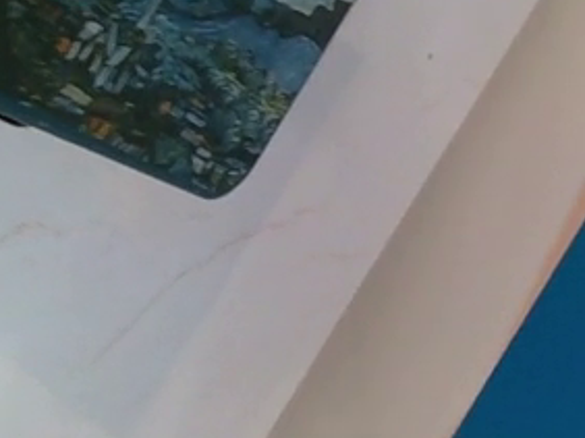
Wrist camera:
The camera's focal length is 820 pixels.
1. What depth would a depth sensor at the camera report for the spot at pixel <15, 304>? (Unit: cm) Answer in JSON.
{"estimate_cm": 30.2}
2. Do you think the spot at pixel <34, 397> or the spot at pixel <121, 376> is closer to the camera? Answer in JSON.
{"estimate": "spot at pixel <34, 397>"}
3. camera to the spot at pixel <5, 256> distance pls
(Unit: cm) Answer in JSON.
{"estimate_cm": 28.4}
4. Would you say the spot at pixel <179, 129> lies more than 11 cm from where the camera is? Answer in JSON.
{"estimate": true}
